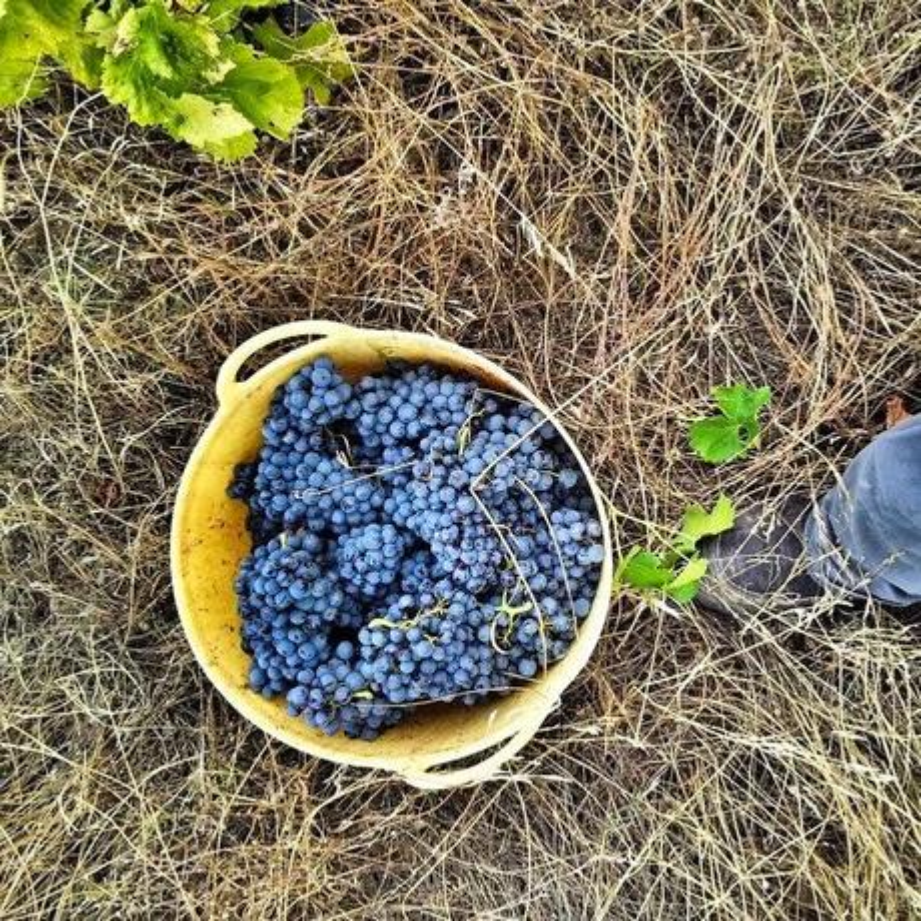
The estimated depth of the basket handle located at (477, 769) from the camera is 180 centimeters.
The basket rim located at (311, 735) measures 42 centimeters across.
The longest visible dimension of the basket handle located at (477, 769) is 14 centimeters.
